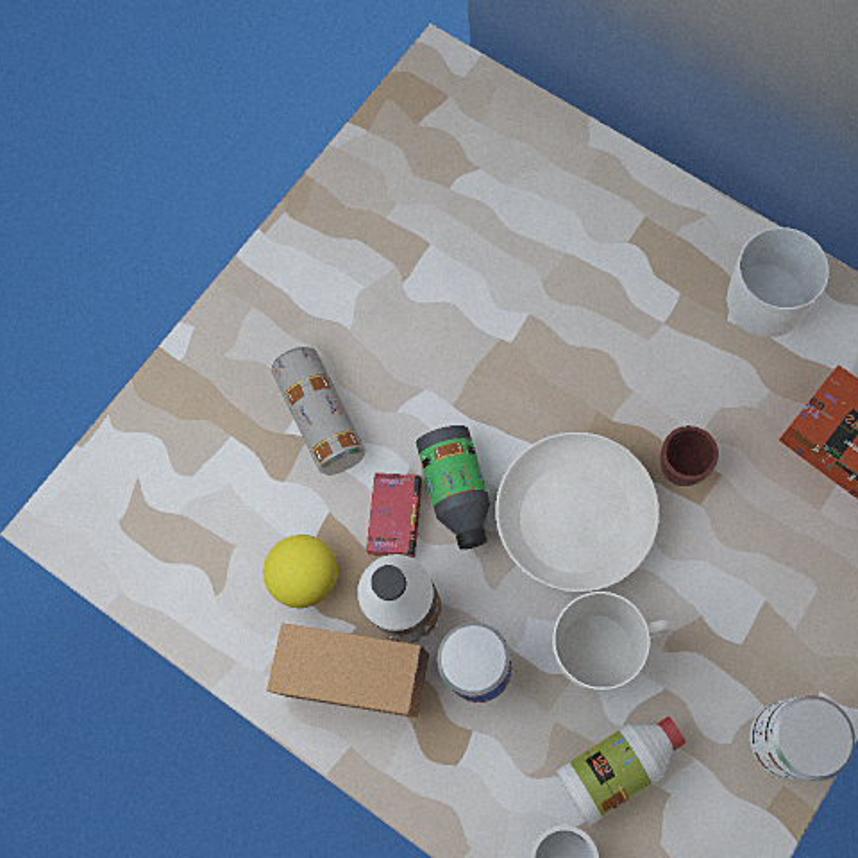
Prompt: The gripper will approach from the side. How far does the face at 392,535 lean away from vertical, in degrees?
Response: 90

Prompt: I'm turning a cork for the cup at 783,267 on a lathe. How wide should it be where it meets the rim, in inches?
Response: 4

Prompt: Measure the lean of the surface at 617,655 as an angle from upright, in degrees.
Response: 89

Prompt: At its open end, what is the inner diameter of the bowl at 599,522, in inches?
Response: 6

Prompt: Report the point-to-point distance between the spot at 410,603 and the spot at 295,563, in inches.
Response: 6

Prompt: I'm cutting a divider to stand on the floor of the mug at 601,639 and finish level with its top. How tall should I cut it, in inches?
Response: 4

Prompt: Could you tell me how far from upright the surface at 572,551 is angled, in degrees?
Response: 90

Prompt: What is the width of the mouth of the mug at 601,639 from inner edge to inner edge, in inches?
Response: 3

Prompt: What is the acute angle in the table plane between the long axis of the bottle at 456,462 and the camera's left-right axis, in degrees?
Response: 75

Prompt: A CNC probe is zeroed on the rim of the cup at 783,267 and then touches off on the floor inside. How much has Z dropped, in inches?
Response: 3

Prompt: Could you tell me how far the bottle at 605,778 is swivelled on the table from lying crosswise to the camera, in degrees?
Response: 30

